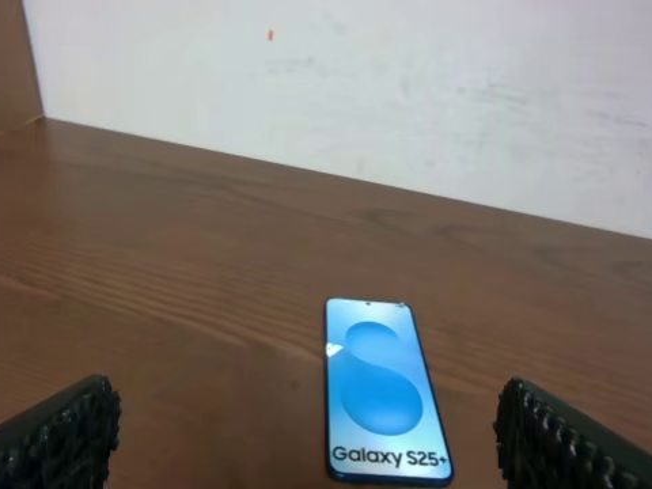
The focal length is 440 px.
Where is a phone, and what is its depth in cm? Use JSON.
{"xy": [385, 429], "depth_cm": 27.2}
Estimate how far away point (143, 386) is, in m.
0.286
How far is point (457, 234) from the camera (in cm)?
51.6
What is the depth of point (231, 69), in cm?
57.9
